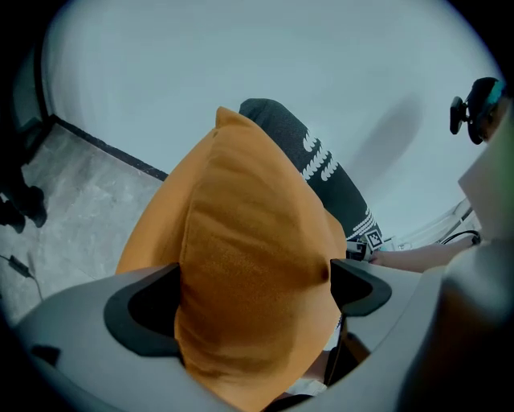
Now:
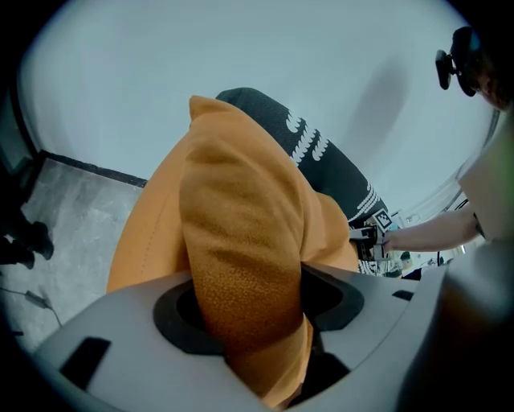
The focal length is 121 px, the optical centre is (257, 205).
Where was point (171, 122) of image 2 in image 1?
[190, 118]
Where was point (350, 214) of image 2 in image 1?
[347, 233]
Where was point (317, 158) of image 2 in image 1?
[325, 179]
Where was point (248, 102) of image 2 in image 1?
[271, 115]
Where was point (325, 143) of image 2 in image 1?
[335, 166]
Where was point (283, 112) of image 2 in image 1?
[302, 130]
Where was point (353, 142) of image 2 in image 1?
[360, 168]
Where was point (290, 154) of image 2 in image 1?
[300, 171]
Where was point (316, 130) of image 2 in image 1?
[328, 152]
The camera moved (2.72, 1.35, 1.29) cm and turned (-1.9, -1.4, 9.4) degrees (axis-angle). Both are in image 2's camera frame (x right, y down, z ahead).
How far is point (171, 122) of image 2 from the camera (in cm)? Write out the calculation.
Same point in image 1: (190, 118)
Lens distortion: too large to triangulate
Depth by eye ≈ 30.7 cm
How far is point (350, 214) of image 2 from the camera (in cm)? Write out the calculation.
Same point in image 1: (347, 233)
Lens distortion: too large to triangulate
Depth by eye ≈ 64.9 cm
